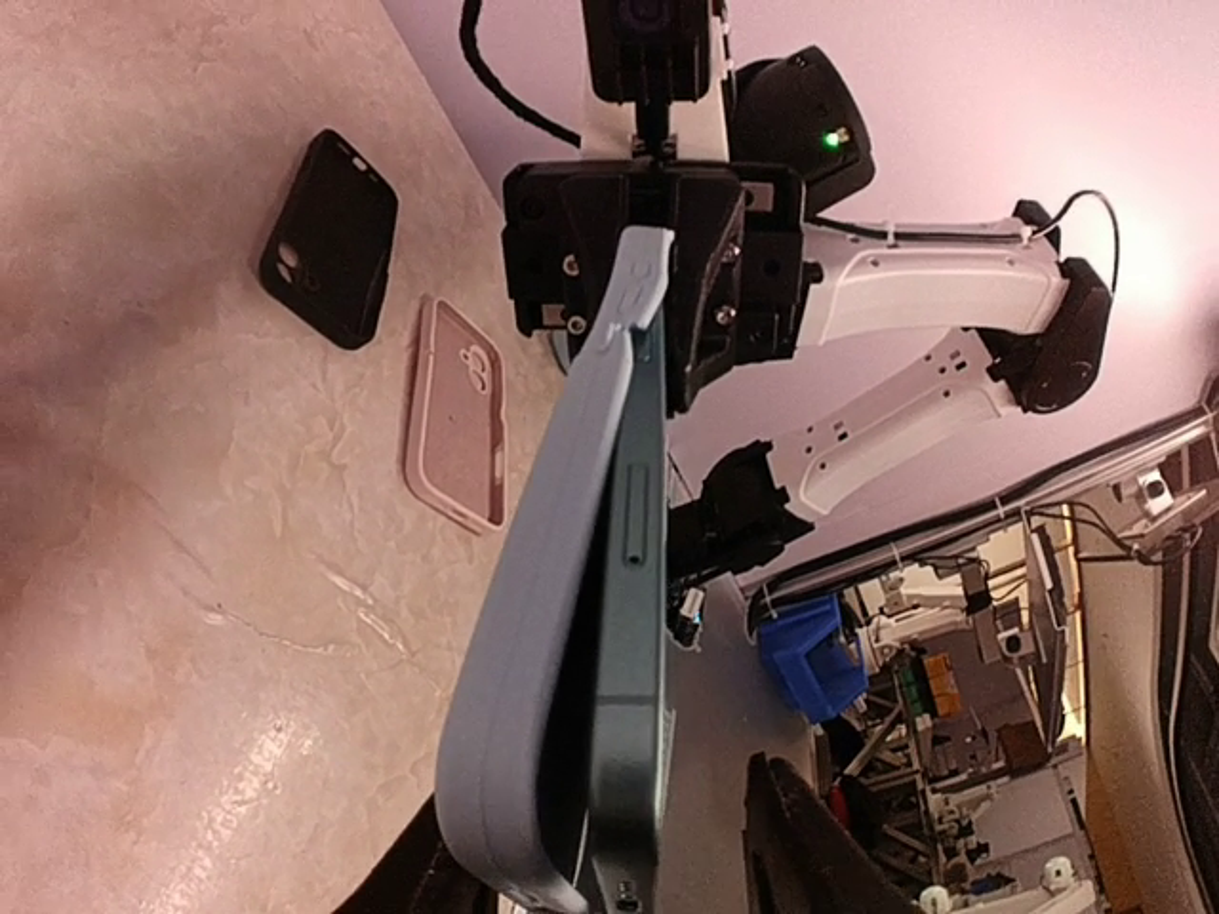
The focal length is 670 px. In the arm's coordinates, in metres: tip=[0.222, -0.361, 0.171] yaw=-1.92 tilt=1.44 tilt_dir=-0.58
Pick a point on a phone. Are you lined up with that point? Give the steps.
Phone: at (324, 265)
Spot straight below the gripper: (153, 836)
Error right in the image: about -0.043 m (as if seen from straight overhead; perspective puts the point's pixel right of the landing spot)
Error up in the image: about 0.280 m
Image right, in the arm's axes = (cos(yaw), sin(yaw)) = (cos(-1.92), sin(-1.92)) = (-0.342, -0.940)
Image up, in the arm's axes = (-sin(yaw), cos(yaw)) = (0.940, -0.342)
Move = error right * image right + error up * image up = -0.043 * (-0.342, -0.940) + 0.280 * (0.940, -0.342) = (0.278, -0.055) m
Target = tip + move = (0.222, -0.361) + (0.278, -0.055) = (0.500, -0.416) m
Distance to move = sqrt(0.278^2 + (-0.055)^2) = 0.283 m
Lined up (within 0.02 m)? 0.283 >= 0.02, so no
